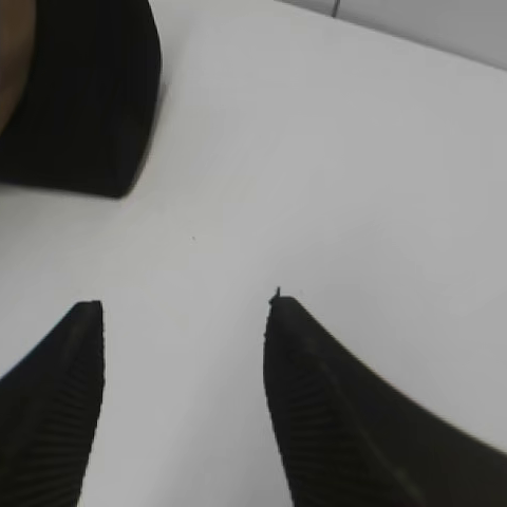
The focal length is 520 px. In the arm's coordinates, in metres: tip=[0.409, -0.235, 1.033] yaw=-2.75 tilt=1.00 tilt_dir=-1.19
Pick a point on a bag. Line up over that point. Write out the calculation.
Bag: at (74, 95)
Going straight down, the gripper lands at: (173, 491)
Offset right in the picture: about -0.078 m
Offset up in the picture: about 0.266 m
Picture right, in the arm's axes = (cos(yaw), sin(yaw)) = (cos(-2.75), sin(-2.75)) = (-0.924, -0.382)
Picture up, in the arm's axes = (-sin(yaw), cos(yaw)) = (0.382, -0.924)
Move = offset right * picture right + offset up * picture up = -0.078 * (-0.924, -0.382) + 0.266 * (0.382, -0.924) = (0.174, -0.216) m
Goal = tip + move = (0.409, -0.235) + (0.174, -0.216) = (0.583, -0.451) m
Length of the move = sqrt(0.174^2 + (-0.216)^2) = 0.277 m
Lined up to begin with (within 0.02 m)? 0.277 >= 0.02, so no
